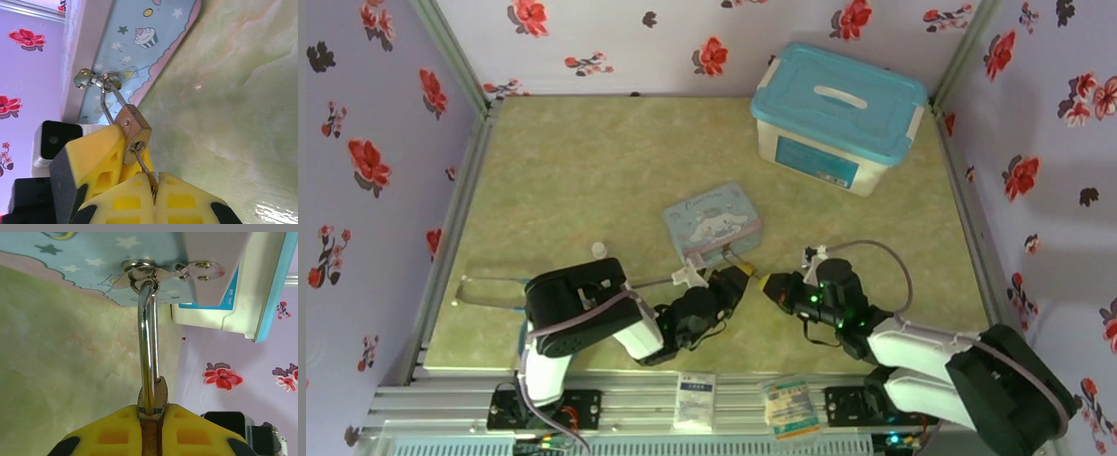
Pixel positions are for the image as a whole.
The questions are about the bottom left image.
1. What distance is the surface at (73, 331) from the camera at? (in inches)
About 4.6 inches.
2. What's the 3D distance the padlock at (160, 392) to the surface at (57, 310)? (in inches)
Somewhere around 2.6 inches.
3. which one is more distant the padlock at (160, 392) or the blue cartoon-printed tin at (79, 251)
The padlock is the more distant one.
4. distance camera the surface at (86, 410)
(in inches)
The camera is 5.3 inches from the surface at (86, 410).
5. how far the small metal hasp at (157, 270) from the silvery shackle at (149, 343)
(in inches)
~1.0 inches
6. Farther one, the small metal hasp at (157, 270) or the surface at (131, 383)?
The surface at (131, 383), by depth.
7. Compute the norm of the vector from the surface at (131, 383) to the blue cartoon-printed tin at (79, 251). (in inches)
Looks like 6.7 inches.
